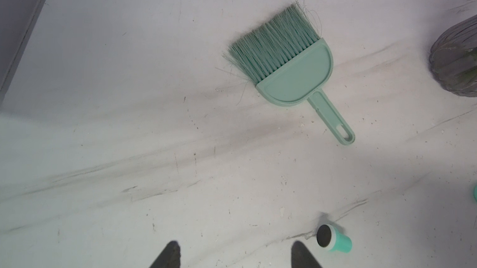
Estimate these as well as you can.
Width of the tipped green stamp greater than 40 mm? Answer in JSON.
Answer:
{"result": false}
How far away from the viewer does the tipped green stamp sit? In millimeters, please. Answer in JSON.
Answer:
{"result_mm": 233}
